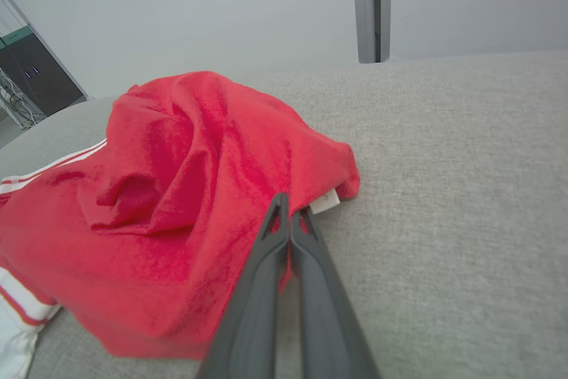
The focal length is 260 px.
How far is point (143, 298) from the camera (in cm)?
10.9
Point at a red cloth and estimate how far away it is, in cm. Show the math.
Location: (123, 235)
Opposite edges: (67, 308), (270, 96)
Size in the image = √((270 - 67)² + (308 - 96)²) = 294 px
Real size ≈ 14.8 cm
Depth = focal length · real size / size in the image = 260 · 14.8 / 294 = 13.1 cm
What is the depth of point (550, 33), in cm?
40.5
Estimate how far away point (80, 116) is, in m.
0.383
